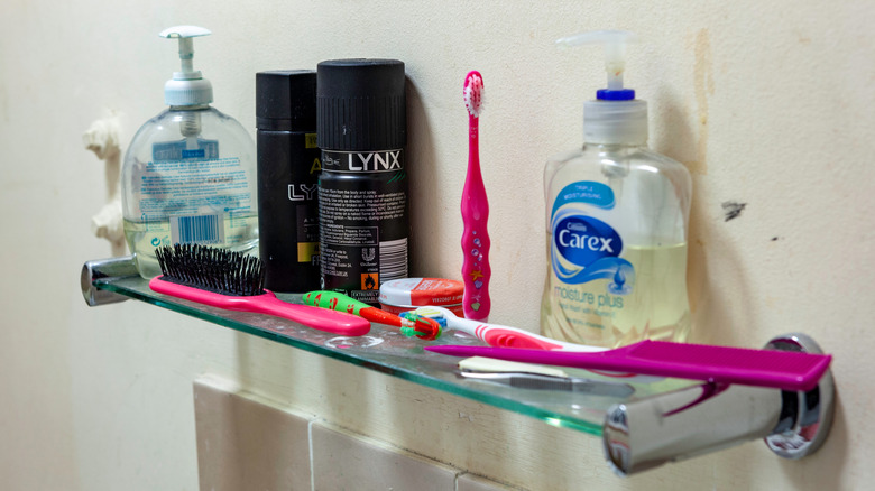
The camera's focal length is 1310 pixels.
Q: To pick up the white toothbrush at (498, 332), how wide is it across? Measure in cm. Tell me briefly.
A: Best guess: 1.2 centimeters.
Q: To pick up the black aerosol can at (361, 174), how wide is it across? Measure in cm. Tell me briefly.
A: Best guess: 5.6 centimeters.
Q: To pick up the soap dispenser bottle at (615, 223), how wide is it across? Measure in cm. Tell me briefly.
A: Best guess: 7.8 centimeters.
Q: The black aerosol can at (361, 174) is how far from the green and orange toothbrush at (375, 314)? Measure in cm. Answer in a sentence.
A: I get 9.3 centimeters.
